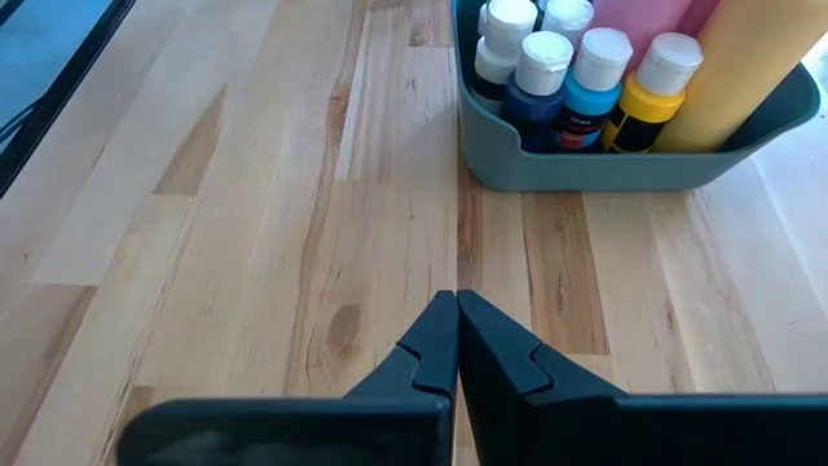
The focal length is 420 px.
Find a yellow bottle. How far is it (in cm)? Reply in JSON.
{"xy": [760, 34], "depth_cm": 18.6}
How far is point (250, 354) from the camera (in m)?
0.235
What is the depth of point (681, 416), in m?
0.034
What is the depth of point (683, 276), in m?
0.263
